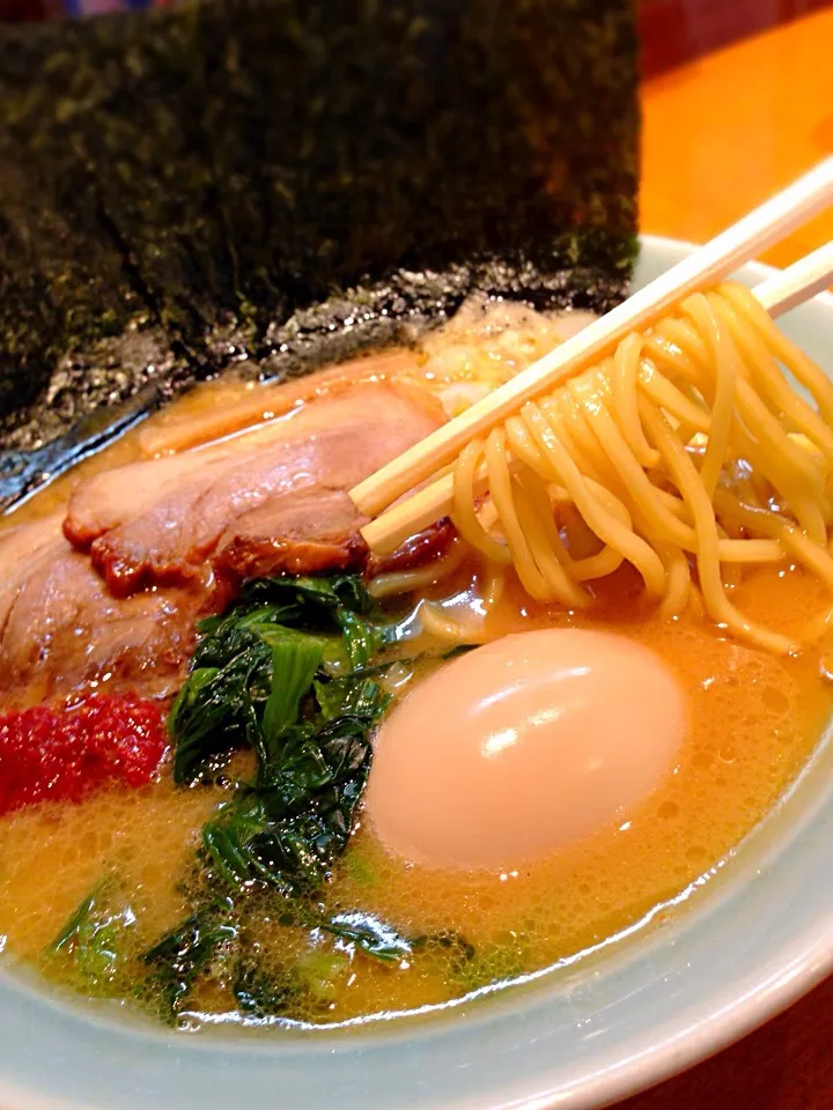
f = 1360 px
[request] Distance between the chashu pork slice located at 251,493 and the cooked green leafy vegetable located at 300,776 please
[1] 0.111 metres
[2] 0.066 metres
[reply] 2
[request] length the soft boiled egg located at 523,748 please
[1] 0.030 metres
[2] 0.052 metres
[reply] 2
